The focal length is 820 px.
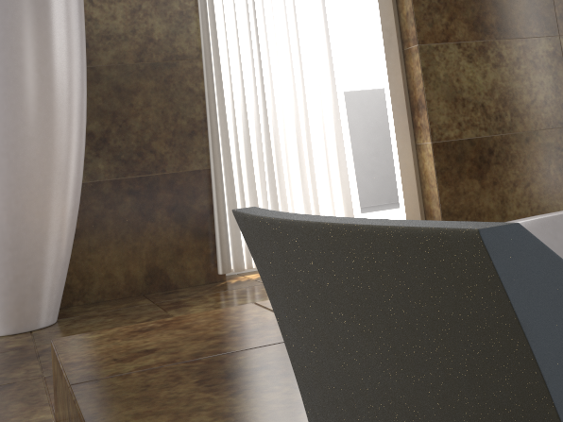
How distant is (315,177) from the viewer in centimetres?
279

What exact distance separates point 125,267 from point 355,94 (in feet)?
10.9

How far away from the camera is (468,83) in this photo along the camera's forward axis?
2997 millimetres

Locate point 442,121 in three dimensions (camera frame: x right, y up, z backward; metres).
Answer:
(0.59, 0.32, -2.96)

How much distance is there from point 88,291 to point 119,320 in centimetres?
39

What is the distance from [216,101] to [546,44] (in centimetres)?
135

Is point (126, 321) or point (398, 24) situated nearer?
point (126, 321)

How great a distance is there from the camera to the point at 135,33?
2.59 meters

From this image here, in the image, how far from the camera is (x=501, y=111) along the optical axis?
9.99 ft

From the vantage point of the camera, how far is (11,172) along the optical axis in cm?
210

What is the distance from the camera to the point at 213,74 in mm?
2675

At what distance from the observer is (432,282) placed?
336mm

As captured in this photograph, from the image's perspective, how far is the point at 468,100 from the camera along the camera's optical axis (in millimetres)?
2998

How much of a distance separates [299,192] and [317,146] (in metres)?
0.17

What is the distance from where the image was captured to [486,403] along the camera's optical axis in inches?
13.4

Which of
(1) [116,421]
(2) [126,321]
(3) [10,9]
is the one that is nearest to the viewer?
(1) [116,421]

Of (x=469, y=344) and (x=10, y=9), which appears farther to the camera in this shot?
(x=10, y=9)

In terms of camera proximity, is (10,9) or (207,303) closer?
(10,9)

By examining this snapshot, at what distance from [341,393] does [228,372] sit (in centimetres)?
56

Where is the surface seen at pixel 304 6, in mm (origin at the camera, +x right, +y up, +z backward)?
(79, 697, -2748)

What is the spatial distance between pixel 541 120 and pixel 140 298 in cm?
162

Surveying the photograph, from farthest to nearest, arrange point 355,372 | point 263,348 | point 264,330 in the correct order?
point 264,330 → point 263,348 → point 355,372

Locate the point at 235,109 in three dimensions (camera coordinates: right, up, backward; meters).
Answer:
(-0.15, 0.33, -2.70)
